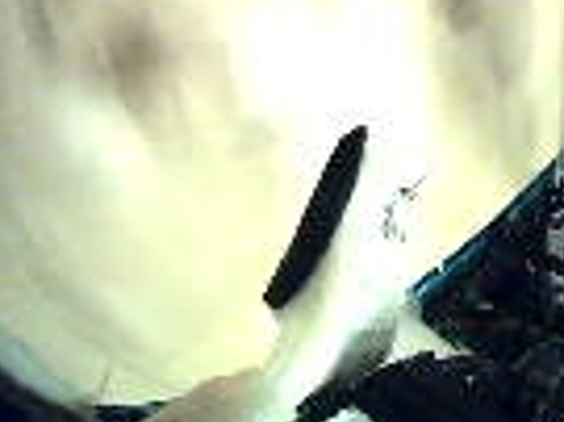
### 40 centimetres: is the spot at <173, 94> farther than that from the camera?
No

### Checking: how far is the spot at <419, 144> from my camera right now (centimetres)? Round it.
23 centimetres

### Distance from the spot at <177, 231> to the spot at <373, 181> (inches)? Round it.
5 inches

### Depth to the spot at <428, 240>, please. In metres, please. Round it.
0.29 metres

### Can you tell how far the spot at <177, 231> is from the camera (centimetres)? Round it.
21 centimetres

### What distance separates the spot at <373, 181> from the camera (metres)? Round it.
0.24 metres

